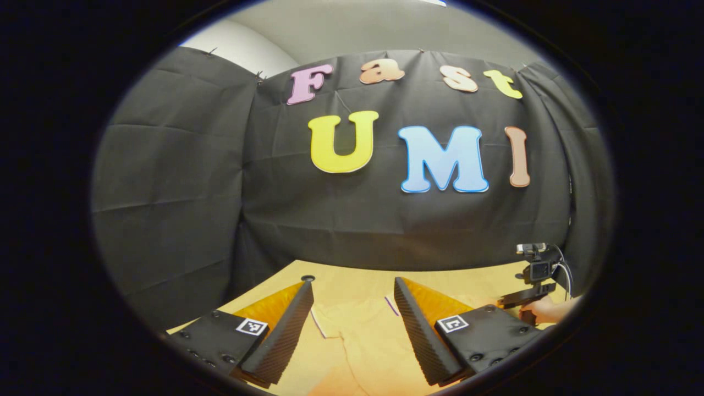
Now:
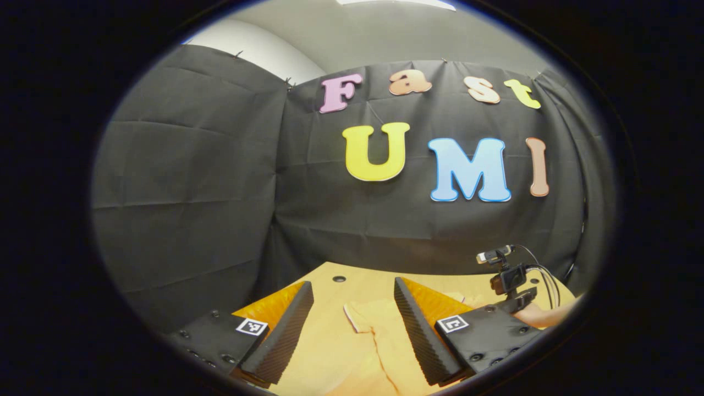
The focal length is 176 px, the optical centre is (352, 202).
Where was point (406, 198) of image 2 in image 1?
[375, 191]
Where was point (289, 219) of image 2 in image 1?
[256, 217]
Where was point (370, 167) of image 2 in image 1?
[337, 158]
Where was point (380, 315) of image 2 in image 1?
[351, 318]
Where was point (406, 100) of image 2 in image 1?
[376, 89]
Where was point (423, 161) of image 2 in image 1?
[393, 151]
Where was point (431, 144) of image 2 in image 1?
[401, 132]
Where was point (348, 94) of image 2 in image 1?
[317, 85]
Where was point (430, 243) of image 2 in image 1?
[403, 237]
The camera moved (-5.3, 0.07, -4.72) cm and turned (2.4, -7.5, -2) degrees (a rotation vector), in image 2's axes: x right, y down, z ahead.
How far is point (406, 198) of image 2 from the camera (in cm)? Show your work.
In image 1: (375, 191)
Lens distortion: small
Corrected for the turn = (375, 191) rotated by (-2.4, 7.5, 2) degrees = (399, 199)
Shift in x = 399 − 406 = -7 px, too small to triangulate
Depth ≈ 78.5 cm
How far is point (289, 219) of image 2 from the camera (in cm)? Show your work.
In image 1: (256, 217)
Lens distortion: too large to triangulate
Depth ≈ 103.7 cm
